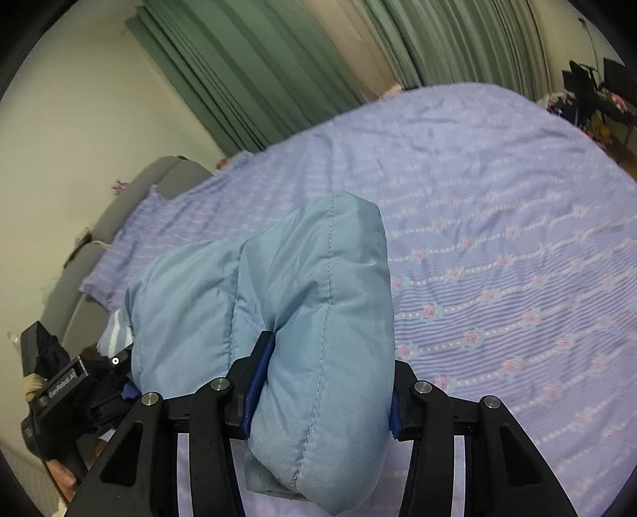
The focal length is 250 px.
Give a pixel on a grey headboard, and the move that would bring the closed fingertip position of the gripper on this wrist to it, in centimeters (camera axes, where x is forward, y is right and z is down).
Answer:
[120,215], offset (85.4, -111.0, -35.5)

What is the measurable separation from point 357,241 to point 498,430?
0.097 m

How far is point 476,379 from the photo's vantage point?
0.219 m

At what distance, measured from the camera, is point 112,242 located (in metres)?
0.918

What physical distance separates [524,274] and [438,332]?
154 mm

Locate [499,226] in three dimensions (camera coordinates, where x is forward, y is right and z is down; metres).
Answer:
(0.317, 0.287, -0.076)

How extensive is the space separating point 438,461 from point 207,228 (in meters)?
0.954

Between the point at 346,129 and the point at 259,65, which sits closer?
the point at 346,129

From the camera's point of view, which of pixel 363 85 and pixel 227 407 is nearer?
pixel 227 407

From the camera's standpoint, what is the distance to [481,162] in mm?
412

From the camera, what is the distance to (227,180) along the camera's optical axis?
1.173 meters

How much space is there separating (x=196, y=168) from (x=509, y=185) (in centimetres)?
177.0

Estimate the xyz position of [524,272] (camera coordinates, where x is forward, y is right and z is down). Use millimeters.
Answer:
(256, 281, -1)

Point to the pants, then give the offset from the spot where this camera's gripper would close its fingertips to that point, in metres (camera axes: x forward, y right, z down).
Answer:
(319, 302), offset (-0.027, -0.002, -0.024)

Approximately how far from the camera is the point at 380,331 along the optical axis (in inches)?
3.63

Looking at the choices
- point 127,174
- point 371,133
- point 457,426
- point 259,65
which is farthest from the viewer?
point 259,65

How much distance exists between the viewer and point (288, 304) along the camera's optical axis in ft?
0.353

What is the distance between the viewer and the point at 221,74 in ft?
4.724

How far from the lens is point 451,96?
2.465 ft
